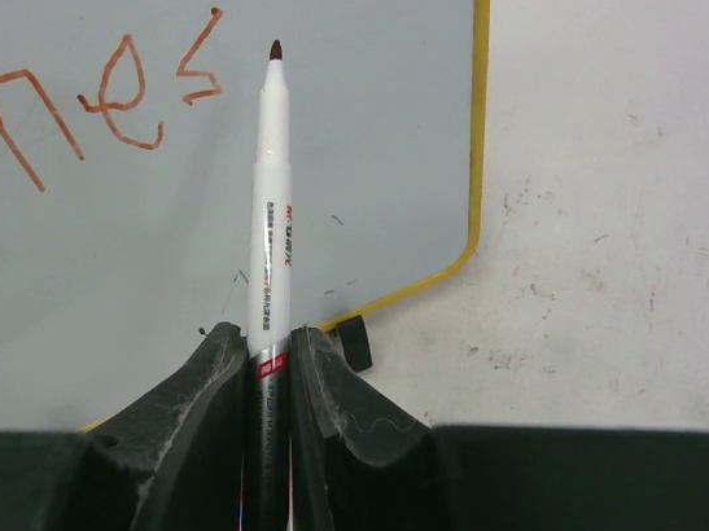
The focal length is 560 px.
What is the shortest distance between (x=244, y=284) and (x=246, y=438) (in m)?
0.118

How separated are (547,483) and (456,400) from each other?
0.262 meters

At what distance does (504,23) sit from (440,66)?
207 millimetres

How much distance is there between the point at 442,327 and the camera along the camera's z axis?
0.298 m

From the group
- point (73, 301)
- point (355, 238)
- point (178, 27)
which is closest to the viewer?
point (178, 27)

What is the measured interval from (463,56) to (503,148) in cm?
15.1

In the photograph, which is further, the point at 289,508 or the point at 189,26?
the point at 189,26

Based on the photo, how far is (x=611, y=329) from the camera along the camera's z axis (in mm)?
304

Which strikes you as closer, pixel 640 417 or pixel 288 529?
pixel 288 529

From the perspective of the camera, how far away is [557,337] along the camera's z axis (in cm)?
30.1

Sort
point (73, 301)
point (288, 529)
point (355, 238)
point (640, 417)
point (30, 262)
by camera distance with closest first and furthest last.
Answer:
1. point (288, 529)
2. point (30, 262)
3. point (73, 301)
4. point (355, 238)
5. point (640, 417)

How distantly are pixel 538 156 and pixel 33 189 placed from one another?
0.273 m

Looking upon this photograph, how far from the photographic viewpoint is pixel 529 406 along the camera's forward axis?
287 millimetres

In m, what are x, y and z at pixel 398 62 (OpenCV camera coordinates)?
(0.014, -0.066, 0.186)

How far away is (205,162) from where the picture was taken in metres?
0.179

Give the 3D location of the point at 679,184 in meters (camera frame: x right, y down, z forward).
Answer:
(0.179, -0.045, 0.338)

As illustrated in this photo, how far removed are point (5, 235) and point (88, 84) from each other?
0.191ft

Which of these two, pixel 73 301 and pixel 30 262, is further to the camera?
pixel 73 301

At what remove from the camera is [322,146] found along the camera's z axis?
0.643 ft

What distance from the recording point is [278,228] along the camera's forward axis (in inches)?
5.00

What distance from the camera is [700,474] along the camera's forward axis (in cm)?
3.4

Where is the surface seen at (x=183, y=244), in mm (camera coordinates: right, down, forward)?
(-63, -8, 200)

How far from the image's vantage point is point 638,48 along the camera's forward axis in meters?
0.371
